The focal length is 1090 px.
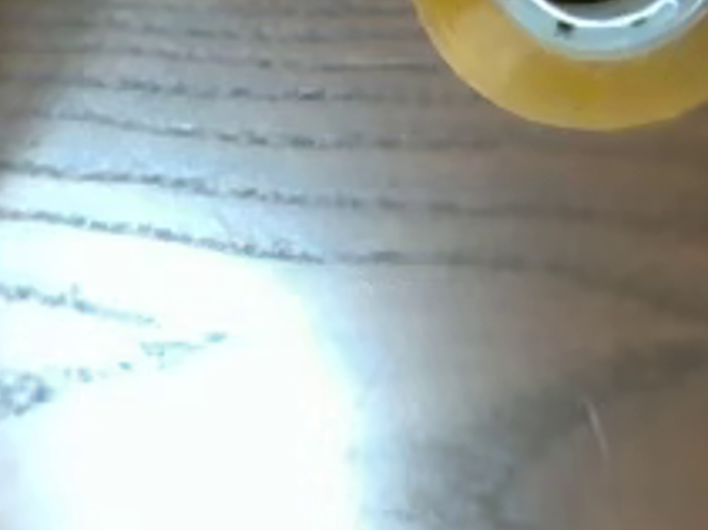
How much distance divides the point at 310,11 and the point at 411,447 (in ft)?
0.261

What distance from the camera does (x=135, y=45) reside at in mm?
168

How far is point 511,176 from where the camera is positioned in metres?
0.177

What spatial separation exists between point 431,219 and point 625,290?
0.115 feet

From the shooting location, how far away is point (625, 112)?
0.154 m

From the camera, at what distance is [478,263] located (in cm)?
18.4

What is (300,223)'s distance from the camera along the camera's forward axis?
18.0 cm

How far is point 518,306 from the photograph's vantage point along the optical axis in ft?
0.613

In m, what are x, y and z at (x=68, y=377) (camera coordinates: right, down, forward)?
(-0.050, 0.020, 0.192)

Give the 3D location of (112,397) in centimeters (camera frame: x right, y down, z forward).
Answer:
(-4.3, 2.3, 19.4)

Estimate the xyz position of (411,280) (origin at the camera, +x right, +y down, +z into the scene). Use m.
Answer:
(0.009, 0.002, 0.185)

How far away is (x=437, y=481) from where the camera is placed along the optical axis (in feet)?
0.659

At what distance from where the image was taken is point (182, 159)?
176 mm

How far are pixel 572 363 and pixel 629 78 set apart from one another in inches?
2.27

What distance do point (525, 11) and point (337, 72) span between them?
0.108ft

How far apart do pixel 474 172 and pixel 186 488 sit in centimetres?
7.8

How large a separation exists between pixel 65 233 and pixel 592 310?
89 mm

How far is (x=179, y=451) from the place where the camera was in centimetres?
19.8

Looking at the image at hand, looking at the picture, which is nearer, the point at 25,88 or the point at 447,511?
the point at 25,88
